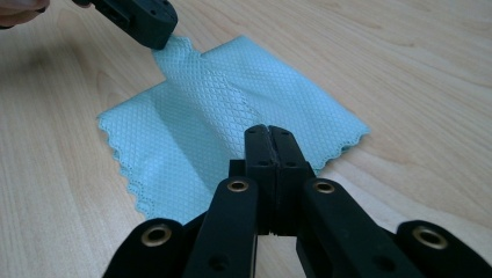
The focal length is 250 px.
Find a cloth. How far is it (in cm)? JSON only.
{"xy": [231, 89], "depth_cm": 14.0}
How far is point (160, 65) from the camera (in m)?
0.155
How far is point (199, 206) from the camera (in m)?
0.134
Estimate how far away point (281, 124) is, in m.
0.167
